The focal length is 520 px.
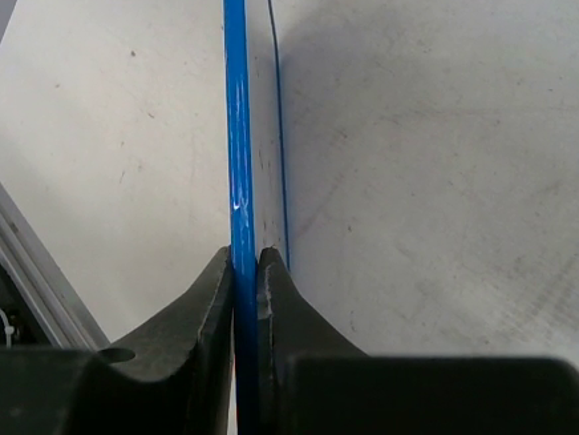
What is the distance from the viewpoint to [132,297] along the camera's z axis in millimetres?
418

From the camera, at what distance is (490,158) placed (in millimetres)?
268

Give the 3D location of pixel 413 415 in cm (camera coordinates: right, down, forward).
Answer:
(0.8, 1.2, 3.3)

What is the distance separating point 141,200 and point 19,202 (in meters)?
0.202

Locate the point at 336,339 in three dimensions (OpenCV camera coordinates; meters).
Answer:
(0.008, 0.020, 0.087)

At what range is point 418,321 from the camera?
11.11 inches

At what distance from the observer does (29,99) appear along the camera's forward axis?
0.548 metres

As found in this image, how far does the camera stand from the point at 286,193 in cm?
33.9

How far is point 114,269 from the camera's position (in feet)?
1.428

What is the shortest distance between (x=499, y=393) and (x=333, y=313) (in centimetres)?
28.3

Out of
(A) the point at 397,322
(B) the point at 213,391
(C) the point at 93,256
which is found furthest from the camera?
(C) the point at 93,256

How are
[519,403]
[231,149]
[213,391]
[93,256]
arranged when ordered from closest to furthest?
[519,403], [213,391], [231,149], [93,256]

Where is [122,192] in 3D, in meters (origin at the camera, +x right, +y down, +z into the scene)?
(-0.142, -0.022, 0.438)

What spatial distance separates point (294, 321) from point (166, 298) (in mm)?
320

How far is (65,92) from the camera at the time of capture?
50.7 cm

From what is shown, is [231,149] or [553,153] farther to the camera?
[553,153]

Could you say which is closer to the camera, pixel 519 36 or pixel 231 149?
pixel 231 149

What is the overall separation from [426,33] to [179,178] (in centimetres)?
20.7

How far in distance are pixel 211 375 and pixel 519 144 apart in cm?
21.9

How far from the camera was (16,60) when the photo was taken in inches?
22.62

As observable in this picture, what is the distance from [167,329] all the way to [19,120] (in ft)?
1.833

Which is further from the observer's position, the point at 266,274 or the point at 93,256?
the point at 93,256

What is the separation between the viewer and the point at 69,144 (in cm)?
49.3
